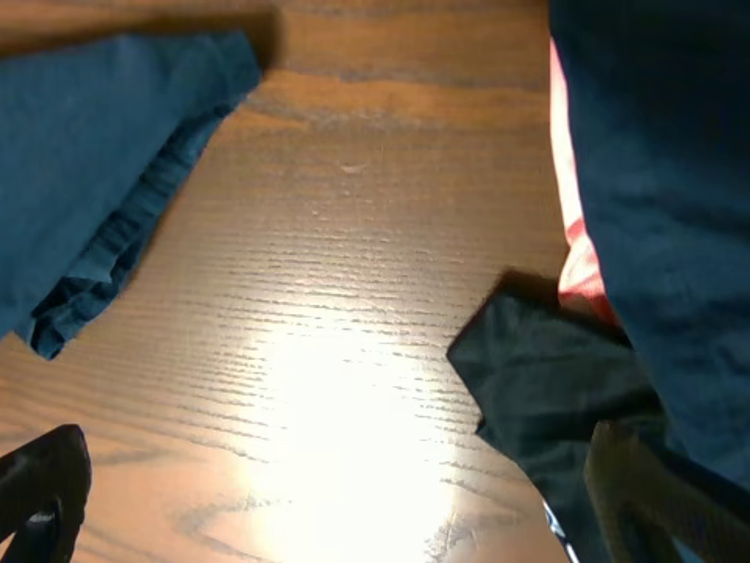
Input: Suppose you stand behind the camera facing the same way. Which shoulder, right or left, is the pink cloth at (x=580, y=283) closer to? Format: JSON
Output: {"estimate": "right"}
Input: Does dragging the large blue cloth at (x=17, y=158) leftward take it away from the middle of the image? Format: JSON
Output: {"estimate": "yes"}
